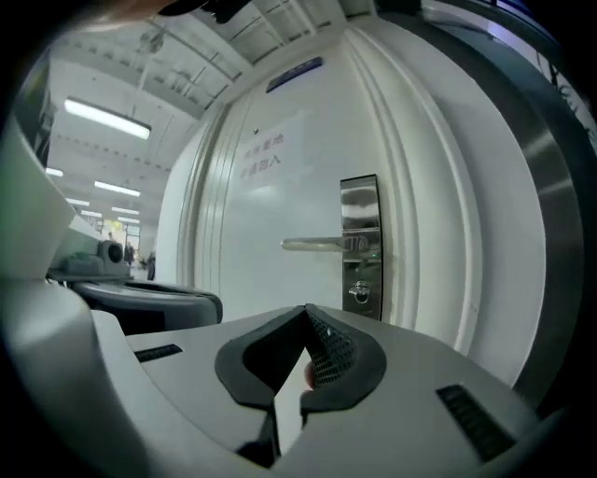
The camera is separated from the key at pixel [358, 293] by 8.6 inches.
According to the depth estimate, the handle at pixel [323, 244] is 7.9 inches from the camera.
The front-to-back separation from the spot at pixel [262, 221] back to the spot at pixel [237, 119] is 7.9 inches.
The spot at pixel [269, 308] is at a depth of 12.2 inches.
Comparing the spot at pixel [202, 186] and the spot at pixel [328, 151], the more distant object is the spot at pixel [202, 186].
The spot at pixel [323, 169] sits 11.4 inches from the camera.
